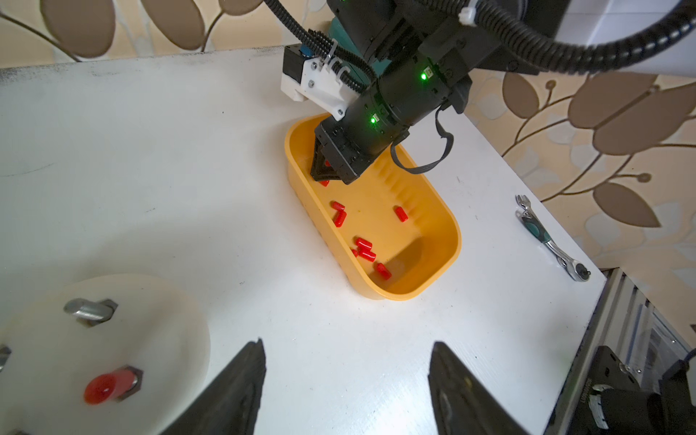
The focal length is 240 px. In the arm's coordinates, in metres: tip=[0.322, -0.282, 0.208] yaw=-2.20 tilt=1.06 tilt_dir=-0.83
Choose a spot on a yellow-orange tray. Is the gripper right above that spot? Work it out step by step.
Yellow-orange tray: pixel (433, 210)
Going straight down, the gripper lands at: (285, 367)
Error right in the picture ≈ 0.176 m
Error up in the picture ≈ 0.180 m
Picture right, in the arm's axes = (cos(yaw), sin(yaw)) = (cos(-2.20), sin(-2.20)) = (-0.589, -0.808)
Picture up, in the arm's axes = (-sin(yaw), cos(yaw)) = (0.808, -0.589)
Move = error right * picture right + error up * picture up = 0.176 * (-0.589, -0.808) + 0.180 * (0.808, -0.589) = (0.042, -0.248) m
Goal = tip + move = (0.322, -0.282) + (0.042, -0.248) = (0.364, -0.530) m
Distance to move = sqrt(0.042^2 + (-0.248)^2) = 0.252 m
Lined up (within 0.02 m)? 0.252 >= 0.02, so no
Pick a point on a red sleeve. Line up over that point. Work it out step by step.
Red sleeve: pixel (109, 386)
Going straight down, the gripper lands at: (285, 367)
Error right in the picture ≈ -0.096 m
Error up in the picture ≈ -0.011 m
Picture right, in the arm's axes = (cos(yaw), sin(yaw)) = (cos(-2.20), sin(-2.20)) = (-0.589, -0.808)
Picture up, in the arm's axes = (-sin(yaw), cos(yaw)) = (0.808, -0.589)
Move = error right * picture right + error up * picture up = -0.096 * (-0.589, -0.808) + (-0.011) * (0.808, -0.589) = (0.048, 0.084) m
Goal = tip + move = (0.322, -0.282) + (0.048, 0.084) = (0.370, -0.198) m
Distance to move = sqrt(0.048^2 + 0.084^2) = 0.097 m
Lined up already (within 0.02 m)? 0.097 >= 0.02, so no
